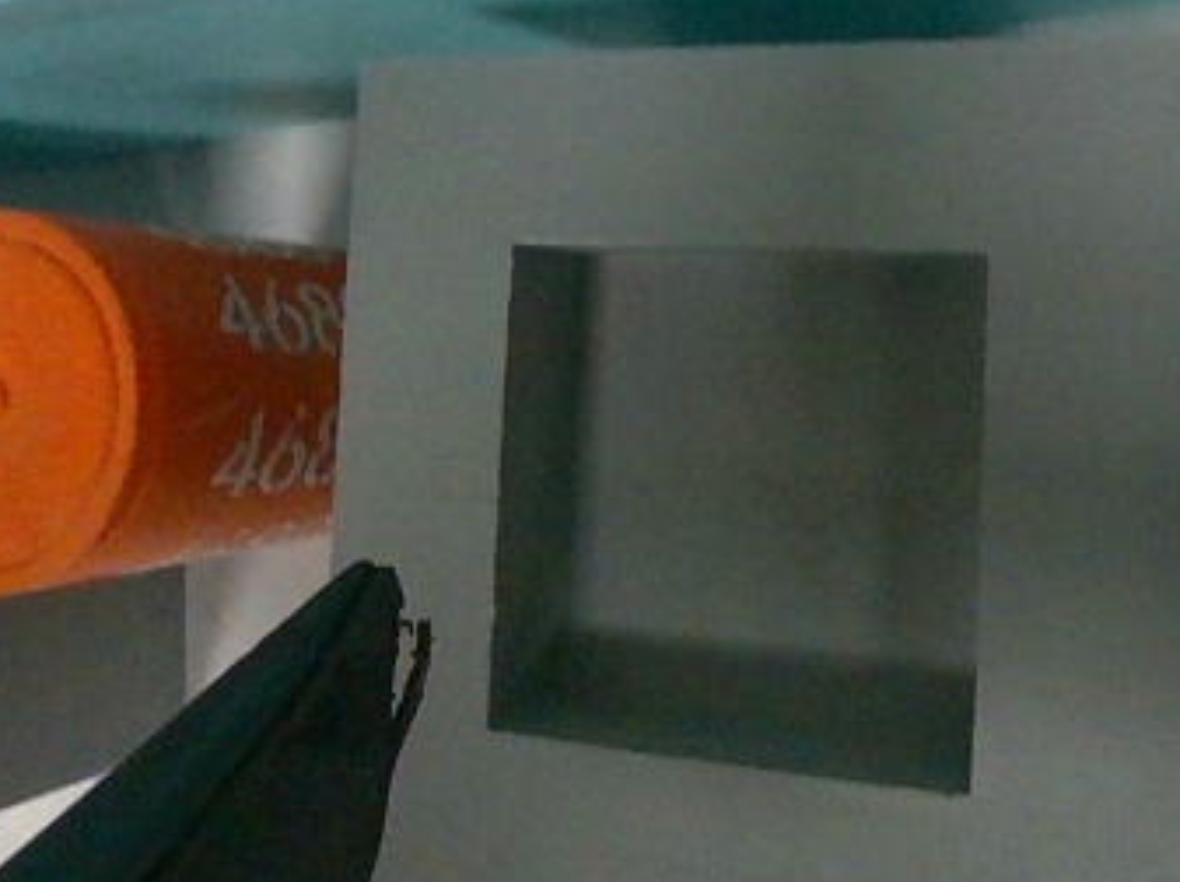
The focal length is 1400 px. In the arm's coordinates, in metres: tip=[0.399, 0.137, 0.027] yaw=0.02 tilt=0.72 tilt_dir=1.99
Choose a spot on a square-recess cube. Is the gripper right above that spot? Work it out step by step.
Square-recess cube: pixel (1111, 316)
Where the gripper would land: (984, 547)
Error right in the picture ≈ 0.011 m
Error up in the picture ≈ 0.021 m
Picture right, in the arm's axes = (cos(yaw), sin(yaw)) = (cos(0.02), sin(0.02)) = (1.000, 0.020)
Picture up, in the arm's axes = (-sin(yaw), cos(yaw)) = (-0.020, 1.000)
Move = error right × picture right + error up × picture up = 0.011 × (1.000, 0.020) + 0.021 × (-0.020, 1.000) = (0.011, 0.021) m
New position = tip + move = (0.399, 0.137) + (0.011, 0.021) = (0.410, 0.158) m
Length of the move = √(0.011² + 0.021²) = 0.024 m
Lined up (within 0.02 m)? 0.024 ≥ 0.02, so no
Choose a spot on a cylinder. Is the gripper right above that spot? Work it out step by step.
Cylinder: pixel (29, 404)
Where the gripper would land: (984, 547)
Error right in the picture ≈ -0.115 m
Error up in the picture ≈ 0.012 m
Picture right, in the arm's axes = (cos(yaw), sin(yaw)) = (cos(0.02), sin(0.02)) = (1.000, 0.020)
Picture up, in the arm's axes = (-sin(yaw), cos(yaw)) = (-0.020, 1.000)
Move = error right × picture right + error up × picture up = -0.115 × (1.000, 0.020) + 0.012 × (-0.020, 1.000) = (-0.115, 0.010) m
New position = tip + move = (0.399, 0.137) + (-0.115, 0.010) = (0.284, 0.147) m
Length of the move = √((-0.115)² + 0.010²) = 0.115 m
Lined up (within 0.02 m)? 0.115 ≥ 0.02, so no
